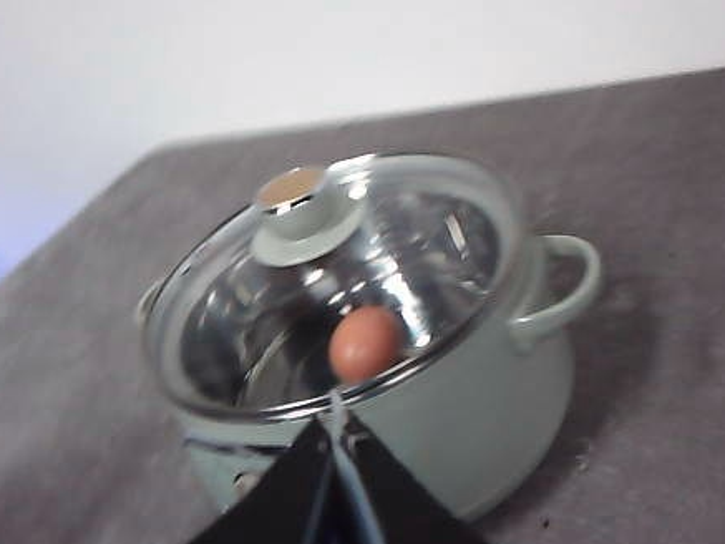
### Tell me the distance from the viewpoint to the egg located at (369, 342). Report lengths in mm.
Close to 459mm.

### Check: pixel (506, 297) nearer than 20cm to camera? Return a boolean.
false

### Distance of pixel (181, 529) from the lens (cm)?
It's about 50.5cm away.

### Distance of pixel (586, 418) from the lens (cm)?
I'd estimate 46.4cm.

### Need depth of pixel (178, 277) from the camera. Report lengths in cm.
Close to 50.7cm.

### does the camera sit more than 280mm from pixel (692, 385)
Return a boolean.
true

